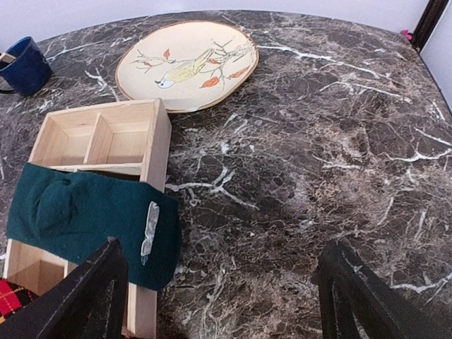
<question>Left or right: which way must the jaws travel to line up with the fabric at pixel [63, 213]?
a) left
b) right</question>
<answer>a)</answer>
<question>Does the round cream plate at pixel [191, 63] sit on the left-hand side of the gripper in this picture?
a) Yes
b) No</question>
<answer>a)</answer>
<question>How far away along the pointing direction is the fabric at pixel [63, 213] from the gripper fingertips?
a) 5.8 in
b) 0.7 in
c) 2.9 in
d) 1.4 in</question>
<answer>c)</answer>
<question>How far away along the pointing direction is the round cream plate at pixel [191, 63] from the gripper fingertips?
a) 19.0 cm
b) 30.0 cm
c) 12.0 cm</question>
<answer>b)</answer>
